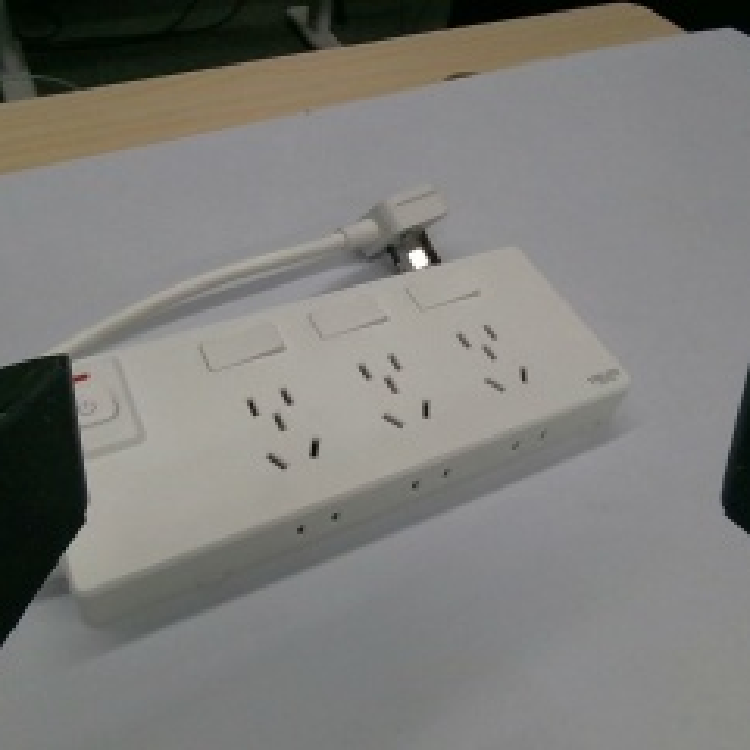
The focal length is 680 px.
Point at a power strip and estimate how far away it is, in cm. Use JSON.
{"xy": [273, 423], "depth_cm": 23.3}
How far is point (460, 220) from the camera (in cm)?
35.3
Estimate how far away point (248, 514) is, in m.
0.212
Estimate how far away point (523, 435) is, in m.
0.250
